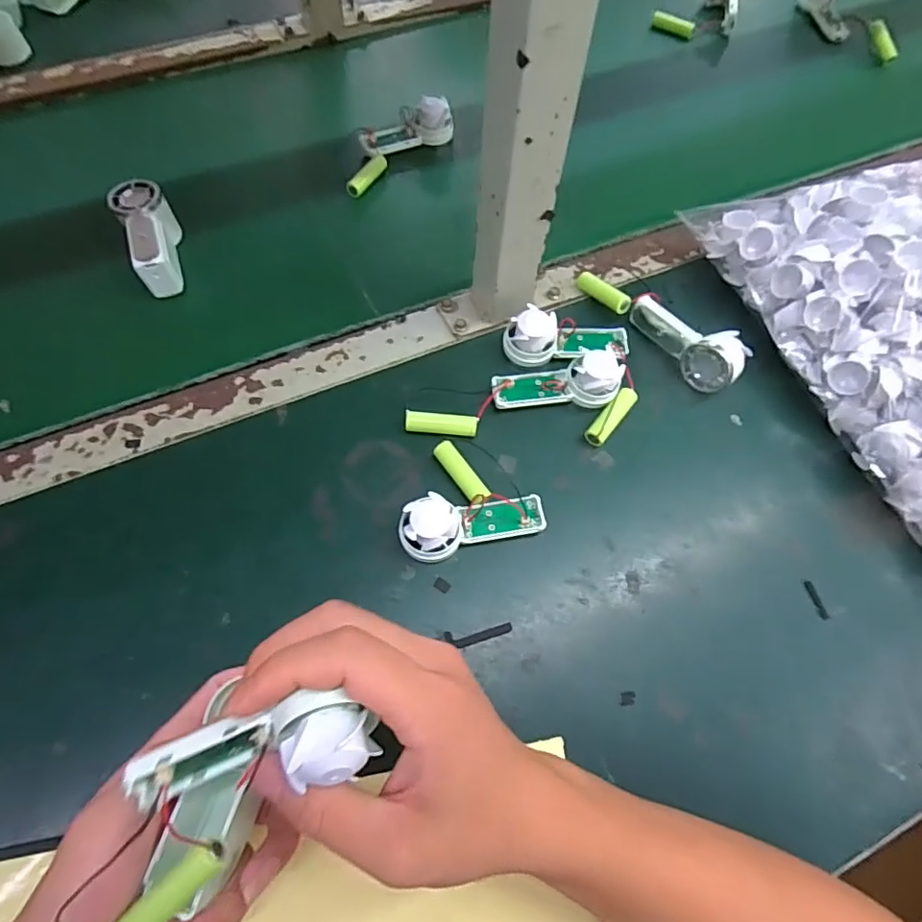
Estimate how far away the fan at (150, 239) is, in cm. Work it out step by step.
Endpoints: (130, 180), (176, 296)
Physical size ≈ 10.3 cm
Size in the image = √((176 - 130)² + (296 - 180)²) = 125 px
Focal length ≈ 550 px
Distance from the camera = focal length × physical size / size in the image = 550 × 10.3 / 125 = 45.3 cm
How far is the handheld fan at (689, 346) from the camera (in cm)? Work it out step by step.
Endpoints: (630, 308), (751, 357)
Physical size ≈ 10.1 cm
Size in the image = √((751 - 630)² + (357 - 308)²) = 131 px
Distance from the camera = focal length × physical size / size in the image = 550 × 10.1 / 131 = 42.4 cm
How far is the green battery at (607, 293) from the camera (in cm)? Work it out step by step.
Endpoints: (577, 276), (629, 309)
Physical size ≈ 5.0 cm
Size in the image = √((629 - 577)² + (309 - 276)²) = 62 px
Distance from the camera = focal length × physical size / size in the image = 550 × 5.0 / 62 = 44.4 cm
